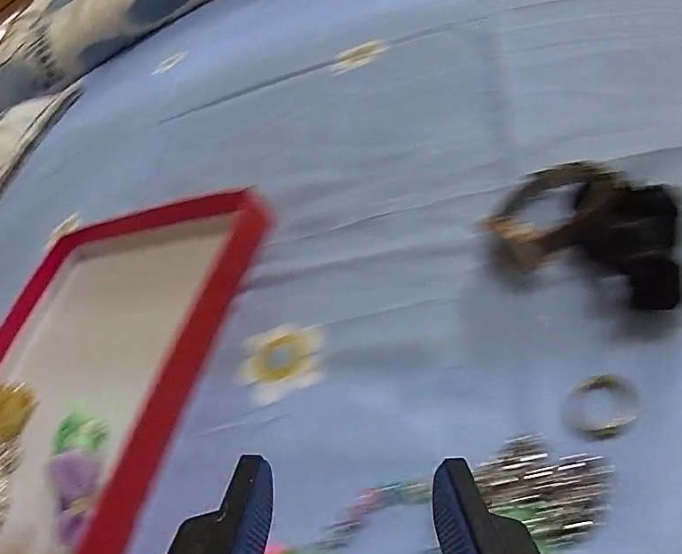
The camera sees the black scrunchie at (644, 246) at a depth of 7.4 in.
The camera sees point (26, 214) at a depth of 22.6 in.
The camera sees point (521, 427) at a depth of 7.4 in.
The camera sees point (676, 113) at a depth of 10.1 in.
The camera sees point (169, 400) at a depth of 9.8 in.
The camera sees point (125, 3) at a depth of 31.6 in.
